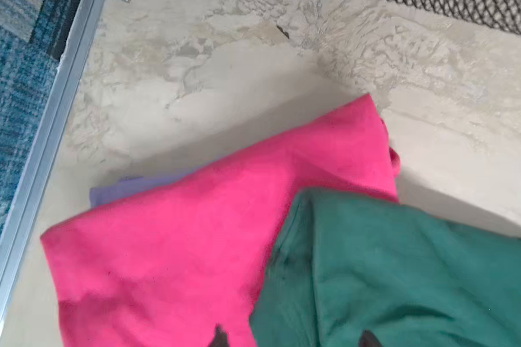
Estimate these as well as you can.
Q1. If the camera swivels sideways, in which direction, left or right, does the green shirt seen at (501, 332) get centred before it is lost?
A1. right

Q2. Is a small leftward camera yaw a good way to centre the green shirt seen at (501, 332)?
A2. no

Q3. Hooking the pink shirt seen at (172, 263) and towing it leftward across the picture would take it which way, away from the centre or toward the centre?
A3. away from the centre

